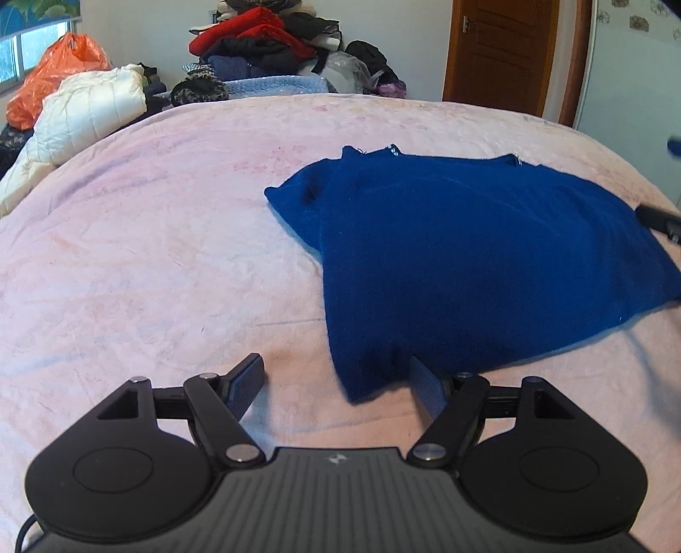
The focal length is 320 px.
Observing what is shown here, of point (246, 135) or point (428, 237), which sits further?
point (246, 135)

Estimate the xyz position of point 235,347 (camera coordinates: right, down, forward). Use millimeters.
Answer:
(-57, 37, 169)

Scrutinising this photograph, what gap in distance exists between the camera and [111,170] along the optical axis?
1.136 ft

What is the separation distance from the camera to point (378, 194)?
0.754 ft

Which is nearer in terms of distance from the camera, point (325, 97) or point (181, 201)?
point (181, 201)

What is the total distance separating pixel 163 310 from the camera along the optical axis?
18.5cm

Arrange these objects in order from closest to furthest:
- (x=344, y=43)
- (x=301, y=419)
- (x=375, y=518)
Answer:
(x=375, y=518) → (x=301, y=419) → (x=344, y=43)

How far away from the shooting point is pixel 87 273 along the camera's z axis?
0.204 m

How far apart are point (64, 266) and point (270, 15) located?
5.762ft

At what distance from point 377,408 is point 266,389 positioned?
0.185 ft

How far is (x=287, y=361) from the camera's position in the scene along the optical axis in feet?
0.541

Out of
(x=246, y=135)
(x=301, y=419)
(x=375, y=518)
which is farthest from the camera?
(x=246, y=135)

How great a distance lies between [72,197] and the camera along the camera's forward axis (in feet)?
0.988

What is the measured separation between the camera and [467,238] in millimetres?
195

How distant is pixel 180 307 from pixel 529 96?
9.392ft

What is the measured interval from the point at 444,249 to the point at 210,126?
45.0 centimetres

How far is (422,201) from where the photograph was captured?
0.724 feet

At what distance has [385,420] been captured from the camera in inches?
5.62

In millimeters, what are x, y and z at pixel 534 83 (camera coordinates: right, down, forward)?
(1617, -1616, 1830)

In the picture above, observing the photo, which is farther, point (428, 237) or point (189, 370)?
point (428, 237)

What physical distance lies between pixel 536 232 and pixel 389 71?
2098 mm

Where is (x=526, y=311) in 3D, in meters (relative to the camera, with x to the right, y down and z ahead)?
(0.116, 0.018, 0.169)
